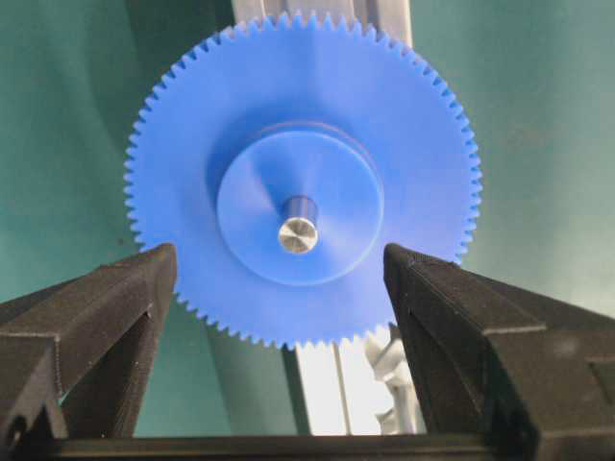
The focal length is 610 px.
How far does the spot at (x=332, y=382) lie from the point of view of this shot? (in centimetres)
Answer:
~28.3 centimetres
How far does the metal shaft at (x=299, y=233) lie from the point of view of this shot? (in centimetres)
Answer:
~15.8 centimetres
How far does the large gear at (x=303, y=177) lie from the point of view of this shot? (in centimetres)
Answer:
~16.4 centimetres
